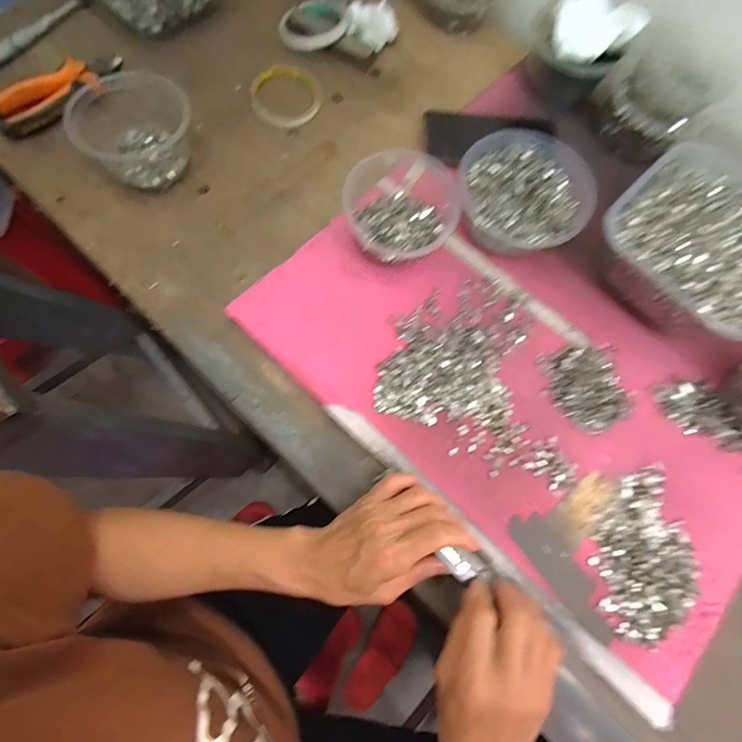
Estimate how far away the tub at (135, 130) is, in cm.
45.0
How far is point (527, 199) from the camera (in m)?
0.424
